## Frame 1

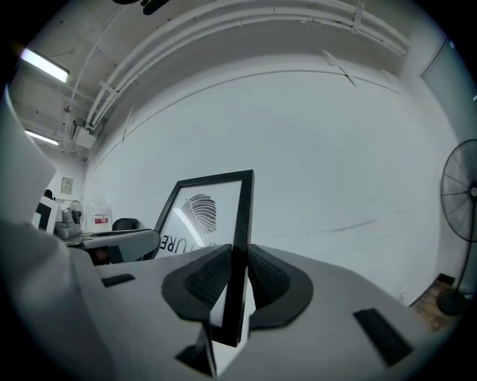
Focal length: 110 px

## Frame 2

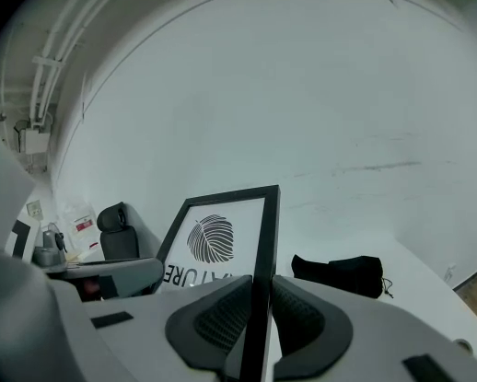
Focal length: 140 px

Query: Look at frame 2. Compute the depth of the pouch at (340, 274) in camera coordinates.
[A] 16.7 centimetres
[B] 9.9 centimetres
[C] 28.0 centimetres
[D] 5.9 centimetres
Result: C
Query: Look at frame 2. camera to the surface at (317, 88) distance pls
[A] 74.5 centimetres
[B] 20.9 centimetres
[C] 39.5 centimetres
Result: C
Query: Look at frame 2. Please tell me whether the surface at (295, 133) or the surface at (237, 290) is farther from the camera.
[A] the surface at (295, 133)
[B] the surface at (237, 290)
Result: A
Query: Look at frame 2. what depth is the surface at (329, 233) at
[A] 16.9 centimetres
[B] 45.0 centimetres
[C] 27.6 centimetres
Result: B
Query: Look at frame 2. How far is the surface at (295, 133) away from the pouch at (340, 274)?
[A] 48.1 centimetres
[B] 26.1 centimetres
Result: A
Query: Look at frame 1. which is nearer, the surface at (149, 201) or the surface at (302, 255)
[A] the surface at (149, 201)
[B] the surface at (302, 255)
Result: B
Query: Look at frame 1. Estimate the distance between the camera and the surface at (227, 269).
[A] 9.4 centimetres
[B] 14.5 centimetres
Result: A
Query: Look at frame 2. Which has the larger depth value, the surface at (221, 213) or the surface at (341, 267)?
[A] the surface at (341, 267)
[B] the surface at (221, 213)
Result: A
